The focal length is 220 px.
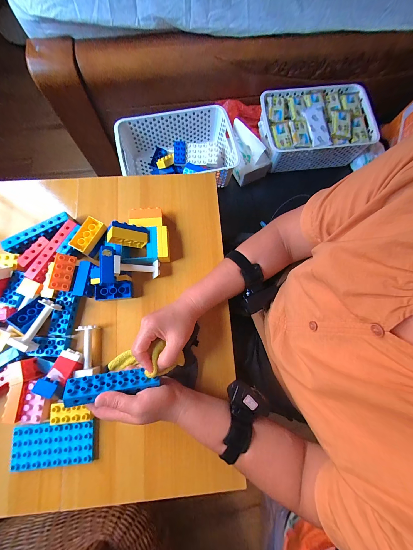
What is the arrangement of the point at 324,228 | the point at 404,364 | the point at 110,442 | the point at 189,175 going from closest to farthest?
the point at 404,364
the point at 324,228
the point at 110,442
the point at 189,175

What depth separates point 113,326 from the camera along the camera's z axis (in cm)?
41.7

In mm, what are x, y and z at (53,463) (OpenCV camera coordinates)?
(-245, 302, 356)

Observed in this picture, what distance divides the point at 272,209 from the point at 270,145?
18.9 cm

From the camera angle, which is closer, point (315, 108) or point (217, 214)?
point (217, 214)

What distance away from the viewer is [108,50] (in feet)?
1.953

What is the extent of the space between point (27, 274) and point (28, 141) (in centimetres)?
114.1

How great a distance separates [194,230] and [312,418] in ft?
1.205

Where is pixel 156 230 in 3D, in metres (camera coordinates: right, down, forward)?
(-0.097, -0.085, 0.428)

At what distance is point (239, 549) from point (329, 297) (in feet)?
3.513

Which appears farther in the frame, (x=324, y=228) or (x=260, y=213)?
(x=260, y=213)

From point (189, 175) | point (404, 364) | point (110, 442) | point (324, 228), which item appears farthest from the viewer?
point (189, 175)

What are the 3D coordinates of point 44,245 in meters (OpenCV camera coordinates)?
(-0.303, -0.054, 0.415)

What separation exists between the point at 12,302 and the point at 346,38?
107.3cm

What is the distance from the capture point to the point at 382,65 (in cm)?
68.2

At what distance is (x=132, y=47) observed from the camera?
0.602 m

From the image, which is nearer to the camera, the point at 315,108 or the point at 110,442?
the point at 110,442

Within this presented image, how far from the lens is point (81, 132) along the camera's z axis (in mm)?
747

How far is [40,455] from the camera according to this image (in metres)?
0.359

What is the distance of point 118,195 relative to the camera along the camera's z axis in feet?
1.552

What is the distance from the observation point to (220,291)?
0.386 meters

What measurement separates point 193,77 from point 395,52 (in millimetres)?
605

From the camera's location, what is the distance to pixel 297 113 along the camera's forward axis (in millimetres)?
662
